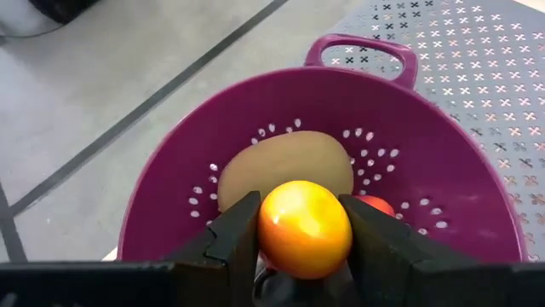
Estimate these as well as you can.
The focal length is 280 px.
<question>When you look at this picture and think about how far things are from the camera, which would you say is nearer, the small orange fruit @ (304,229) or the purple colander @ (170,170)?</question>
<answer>The small orange fruit</answer>
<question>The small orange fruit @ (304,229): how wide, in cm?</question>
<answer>2.7 centimetres</answer>
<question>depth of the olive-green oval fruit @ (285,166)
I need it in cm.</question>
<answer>12.9 centimetres</answer>
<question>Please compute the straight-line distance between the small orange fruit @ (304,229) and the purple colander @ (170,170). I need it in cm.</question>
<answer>8.7 centimetres</answer>
